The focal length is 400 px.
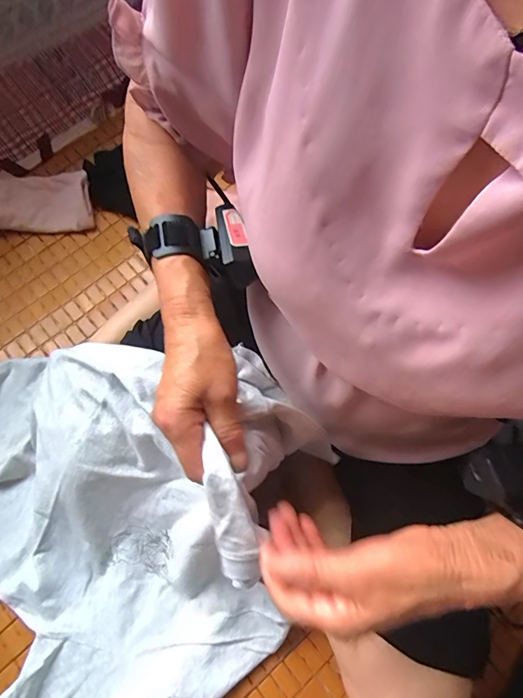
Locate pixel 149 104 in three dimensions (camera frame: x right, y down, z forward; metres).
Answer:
(-0.087, -0.188, 0.319)

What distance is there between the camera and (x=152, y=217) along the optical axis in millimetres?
318

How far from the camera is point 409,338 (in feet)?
0.76

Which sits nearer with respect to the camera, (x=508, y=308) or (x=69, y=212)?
(x=508, y=308)

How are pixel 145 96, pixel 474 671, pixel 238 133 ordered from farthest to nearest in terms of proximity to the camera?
pixel 474 671 → pixel 145 96 → pixel 238 133

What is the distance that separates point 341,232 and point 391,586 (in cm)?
20.3

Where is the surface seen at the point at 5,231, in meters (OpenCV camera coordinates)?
(-0.427, -0.193, 0.666)

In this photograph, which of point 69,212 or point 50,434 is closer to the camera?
point 50,434

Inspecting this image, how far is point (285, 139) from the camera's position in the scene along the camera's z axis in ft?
0.69

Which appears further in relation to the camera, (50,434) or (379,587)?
(50,434)

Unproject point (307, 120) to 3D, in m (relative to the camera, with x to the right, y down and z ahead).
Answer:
(0.021, -0.105, 0.194)

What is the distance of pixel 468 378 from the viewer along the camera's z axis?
0.23 m

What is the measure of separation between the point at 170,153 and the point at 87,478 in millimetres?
345

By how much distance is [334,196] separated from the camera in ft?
0.69

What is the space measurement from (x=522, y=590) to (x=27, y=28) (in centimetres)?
98.8

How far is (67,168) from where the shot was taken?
2.307 ft

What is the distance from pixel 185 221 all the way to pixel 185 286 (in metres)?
0.06

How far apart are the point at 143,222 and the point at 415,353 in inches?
8.84

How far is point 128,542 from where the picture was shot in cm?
47.7

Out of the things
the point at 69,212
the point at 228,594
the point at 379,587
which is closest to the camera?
the point at 379,587

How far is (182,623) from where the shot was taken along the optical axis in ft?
1.52

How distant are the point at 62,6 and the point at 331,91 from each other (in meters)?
0.80

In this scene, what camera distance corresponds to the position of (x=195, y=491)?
44.1cm
